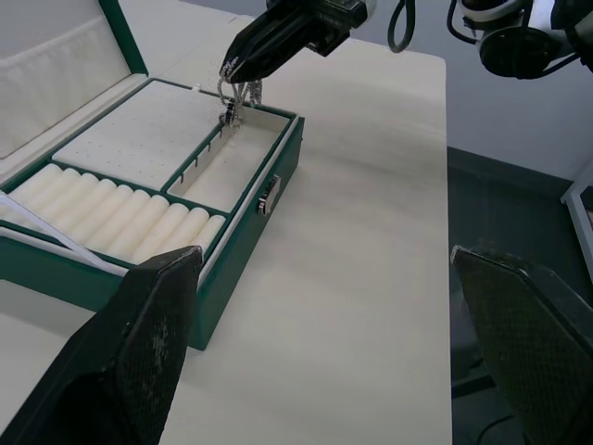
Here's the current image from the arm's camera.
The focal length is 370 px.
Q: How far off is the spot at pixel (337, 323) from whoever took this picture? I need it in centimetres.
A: 26.6 centimetres
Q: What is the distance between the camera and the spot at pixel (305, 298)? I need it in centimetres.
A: 27.7 centimetres
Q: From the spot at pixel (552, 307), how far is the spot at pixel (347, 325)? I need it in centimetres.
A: 21.0 centimetres
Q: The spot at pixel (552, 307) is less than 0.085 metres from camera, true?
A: Yes
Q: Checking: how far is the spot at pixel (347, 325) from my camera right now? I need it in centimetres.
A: 26.6 centimetres
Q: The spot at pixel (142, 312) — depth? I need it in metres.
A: 0.064 metres
